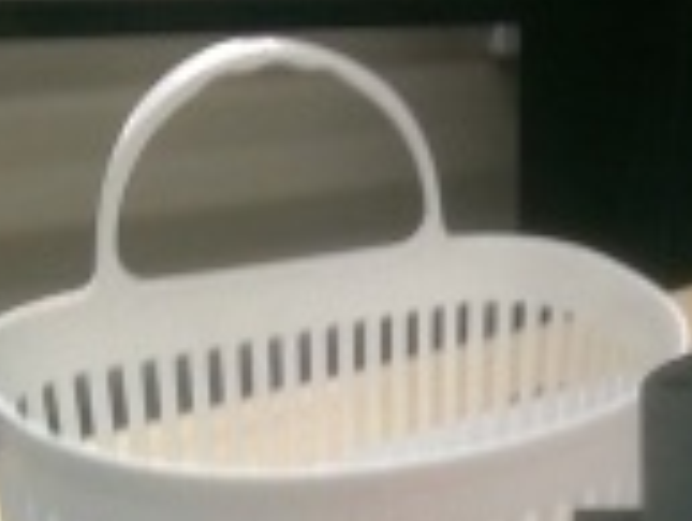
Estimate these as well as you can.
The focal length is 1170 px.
Q: How far is the spot at (523, 367) to the spot at (249, 185)?
[a] 1325mm
[b] 846mm
[c] 540mm
[d] 345mm
A: [a]
Q: i need the depth for the spot at (523, 367)
[a] 335mm
[b] 551mm
A: [a]
Q: Checking: how far is the spot at (201, 110) from my camera right now?
[a] 3318mm
[b] 1582mm
A: [b]
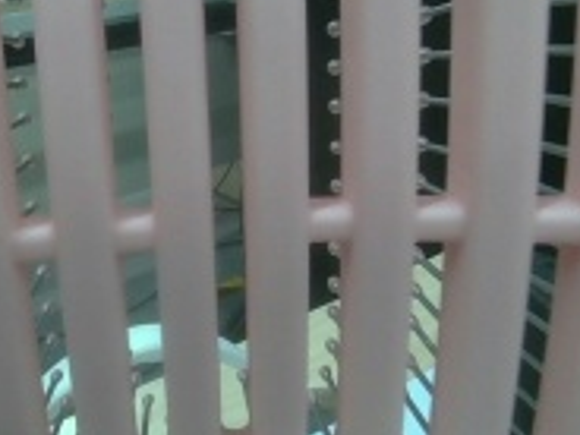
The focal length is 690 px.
Q: How far is the spot at (364, 351) to the spot at (452, 200)?
[a] 35mm
[b] 16mm
A: [b]
Q: i need the depth for the spot at (487, 319)
[a] 69mm
[b] 116mm
A: [a]
Q: Checking: how far is the spot at (364, 351) from my camera right now?
[a] 143mm
[b] 296mm
[c] 69mm
[d] 33mm
A: [c]
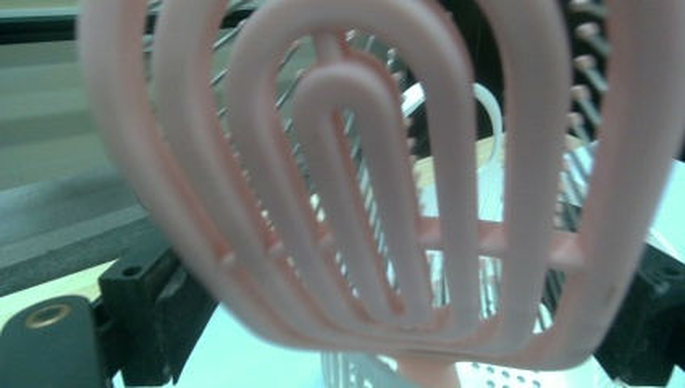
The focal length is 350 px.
Q: How far is the spot at (84, 277) to the spot at (39, 149)?
[a] 478mm
[b] 4733mm
[c] 2204mm
[d] 1027mm
A: [d]
Q: i need the depth for the spot at (26, 248)
[a] 568mm
[b] 2282mm
[c] 1138mm
[d] 4576mm
A: [c]
Q: Checking: how far is the spot at (60, 130) from my camera right now?
[a] 2198mm
[b] 1024mm
[c] 477mm
[d] 222mm
A: [b]
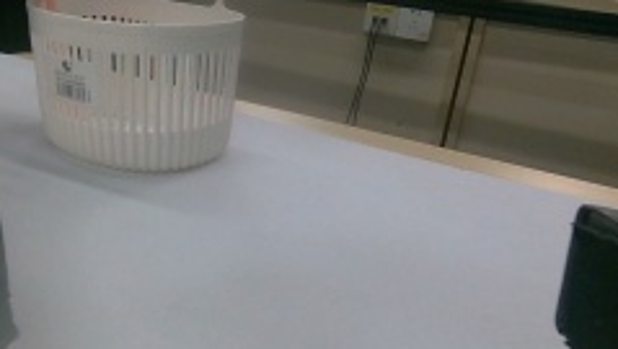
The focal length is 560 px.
Q: How far is the spot at (443, 86) to the spot at (91, 177)?
[a] 2606mm
[b] 1286mm
A: [b]
Q: i need the depth for the spot at (443, 86)
[a] 2811mm
[b] 1530mm
[c] 832mm
[d] 5165mm
A: [b]
Q: Checking: how far is the spot at (190, 96) from my camera right now?
[a] 366mm
[b] 787mm
A: [a]
